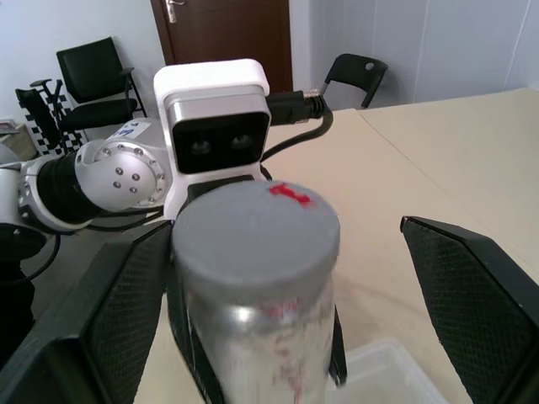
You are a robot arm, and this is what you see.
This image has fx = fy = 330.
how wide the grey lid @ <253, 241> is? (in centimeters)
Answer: 4.3 cm
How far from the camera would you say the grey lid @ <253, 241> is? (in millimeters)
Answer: 83 mm
